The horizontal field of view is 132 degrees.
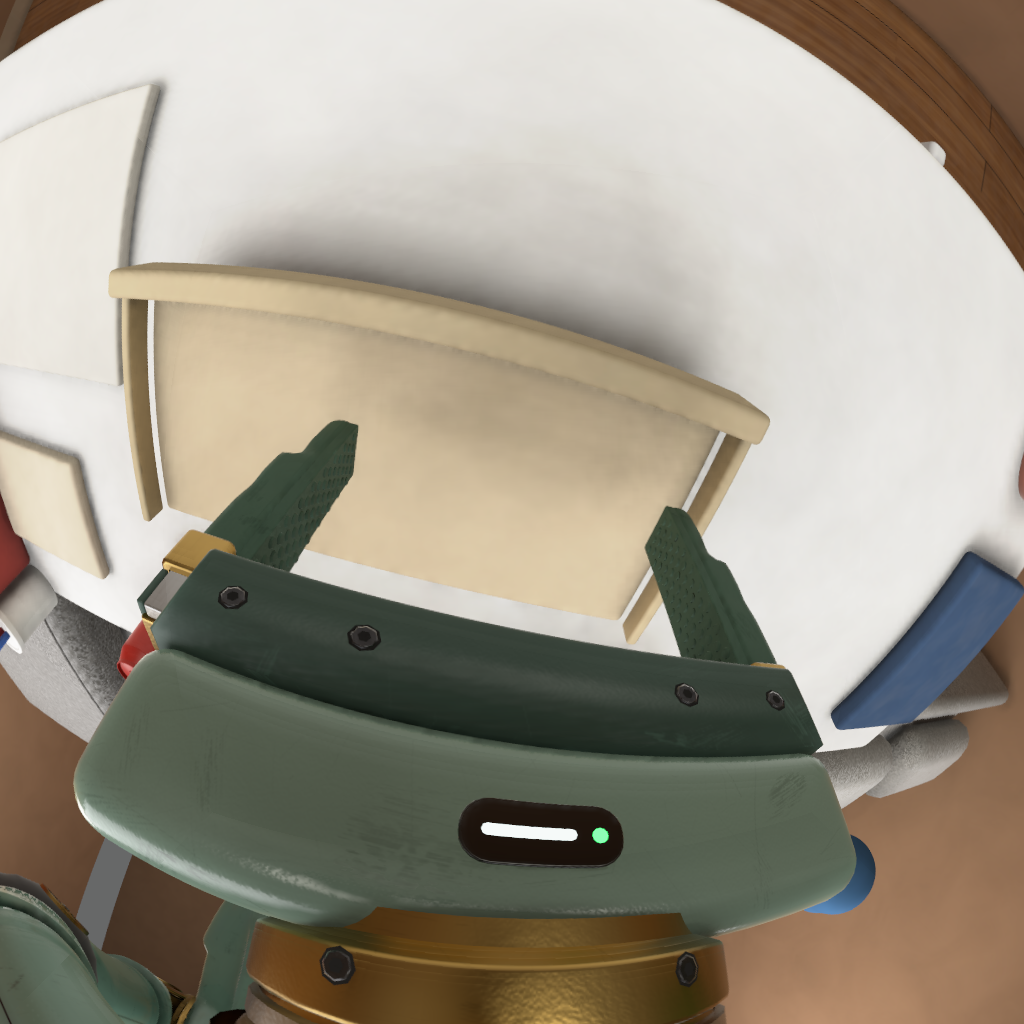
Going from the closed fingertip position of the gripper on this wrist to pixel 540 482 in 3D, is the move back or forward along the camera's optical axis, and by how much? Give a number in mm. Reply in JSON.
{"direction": "forward", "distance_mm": 46}

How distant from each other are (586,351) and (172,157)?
0.27 meters

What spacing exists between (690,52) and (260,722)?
0.29 metres

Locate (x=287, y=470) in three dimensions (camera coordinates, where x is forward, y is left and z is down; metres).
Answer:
(0.105, 0.059, -0.011)

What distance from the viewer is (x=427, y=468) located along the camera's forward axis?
19.6 cm

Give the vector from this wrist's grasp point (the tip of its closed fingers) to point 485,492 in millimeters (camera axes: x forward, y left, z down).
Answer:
(49, 12, -1)

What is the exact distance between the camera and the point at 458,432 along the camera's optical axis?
18.7 cm

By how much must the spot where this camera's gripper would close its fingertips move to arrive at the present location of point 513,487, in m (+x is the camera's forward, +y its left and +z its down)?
(0.048, -0.001, -0.003)

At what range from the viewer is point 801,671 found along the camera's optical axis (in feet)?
1.17

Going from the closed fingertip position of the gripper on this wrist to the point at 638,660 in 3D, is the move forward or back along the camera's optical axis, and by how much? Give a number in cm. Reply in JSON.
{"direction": "back", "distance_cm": 8.5}

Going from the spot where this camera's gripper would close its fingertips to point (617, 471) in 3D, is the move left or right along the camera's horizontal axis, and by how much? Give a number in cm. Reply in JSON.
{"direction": "right", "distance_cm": 4.8}

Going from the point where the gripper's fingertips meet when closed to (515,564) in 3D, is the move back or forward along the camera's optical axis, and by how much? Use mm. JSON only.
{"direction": "forward", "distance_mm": 71}

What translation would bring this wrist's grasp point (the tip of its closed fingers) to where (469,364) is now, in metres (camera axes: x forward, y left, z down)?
(0.018, 0.017, -0.051)

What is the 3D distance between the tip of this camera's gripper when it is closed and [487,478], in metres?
0.05

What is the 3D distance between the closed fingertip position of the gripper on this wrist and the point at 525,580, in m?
0.09

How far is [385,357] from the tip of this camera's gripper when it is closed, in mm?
77

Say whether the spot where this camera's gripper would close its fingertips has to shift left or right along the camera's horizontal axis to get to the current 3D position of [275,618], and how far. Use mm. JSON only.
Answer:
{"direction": "left", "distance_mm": 33}

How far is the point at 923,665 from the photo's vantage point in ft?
1.07

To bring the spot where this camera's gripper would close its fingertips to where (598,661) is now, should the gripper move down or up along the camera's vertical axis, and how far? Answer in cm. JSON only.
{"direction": "down", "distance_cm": 3.1}

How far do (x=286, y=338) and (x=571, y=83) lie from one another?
0.590ft
